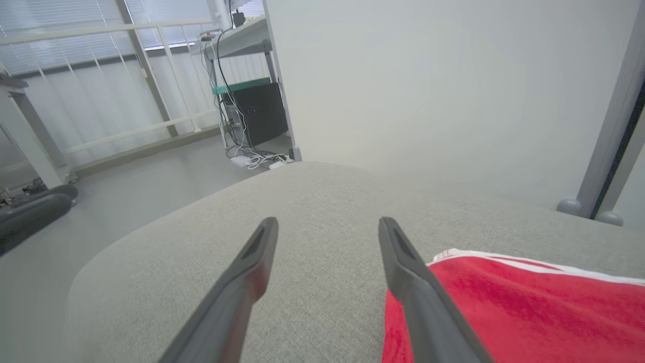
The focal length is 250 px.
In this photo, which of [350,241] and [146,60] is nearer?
[350,241]

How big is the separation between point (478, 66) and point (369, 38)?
30.8cm

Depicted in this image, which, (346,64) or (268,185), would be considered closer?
(268,185)

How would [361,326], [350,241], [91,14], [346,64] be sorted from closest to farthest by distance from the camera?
[361,326]
[350,241]
[346,64]
[91,14]

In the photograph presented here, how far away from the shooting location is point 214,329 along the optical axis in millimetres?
60

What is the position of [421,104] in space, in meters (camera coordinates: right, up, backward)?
(0.273, 0.262, -0.669)

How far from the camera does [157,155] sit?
226.6 centimetres

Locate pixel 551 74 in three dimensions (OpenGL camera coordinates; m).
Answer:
(0.443, 0.244, -0.454)

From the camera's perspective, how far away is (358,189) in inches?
15.90

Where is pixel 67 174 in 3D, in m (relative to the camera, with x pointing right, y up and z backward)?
(-2.018, 0.215, -1.907)

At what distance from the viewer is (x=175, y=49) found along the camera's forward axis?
2.199 meters

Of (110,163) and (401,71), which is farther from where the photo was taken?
(110,163)

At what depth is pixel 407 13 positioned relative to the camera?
593 mm

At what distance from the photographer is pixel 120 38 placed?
197.3cm

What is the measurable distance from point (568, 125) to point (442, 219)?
1.364 feet

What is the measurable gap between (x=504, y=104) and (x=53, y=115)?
9.350 ft

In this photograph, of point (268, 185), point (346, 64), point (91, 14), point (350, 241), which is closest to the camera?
point (350, 241)

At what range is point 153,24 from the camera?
6.726 ft

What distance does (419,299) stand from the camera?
69 millimetres

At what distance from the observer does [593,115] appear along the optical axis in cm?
43.4

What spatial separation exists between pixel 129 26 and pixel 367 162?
7.934 feet

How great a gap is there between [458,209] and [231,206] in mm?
345

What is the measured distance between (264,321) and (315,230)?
12.8 cm
